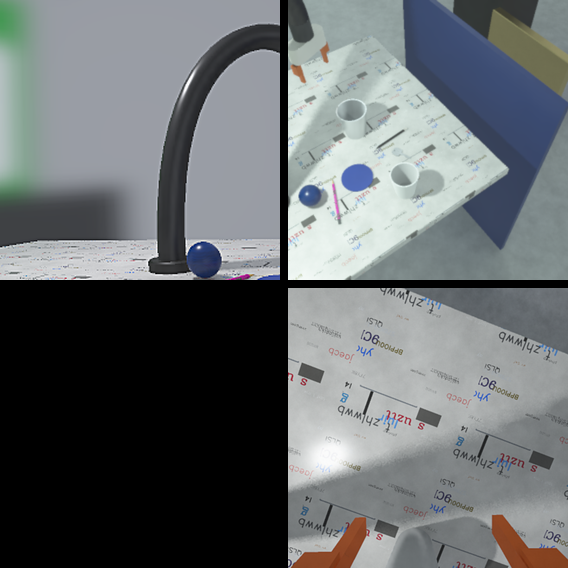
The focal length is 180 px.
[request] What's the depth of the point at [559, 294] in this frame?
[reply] 110.2 cm
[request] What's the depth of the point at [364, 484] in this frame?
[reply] 28.4 cm
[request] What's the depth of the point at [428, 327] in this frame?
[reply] 27.3 cm
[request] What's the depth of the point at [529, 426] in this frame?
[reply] 28.6 cm
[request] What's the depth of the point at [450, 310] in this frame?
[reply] 27.2 cm
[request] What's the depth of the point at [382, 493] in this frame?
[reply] 28.6 cm
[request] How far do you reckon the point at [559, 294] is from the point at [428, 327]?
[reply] 131.7 cm
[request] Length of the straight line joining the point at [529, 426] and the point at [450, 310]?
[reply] 21.4 cm
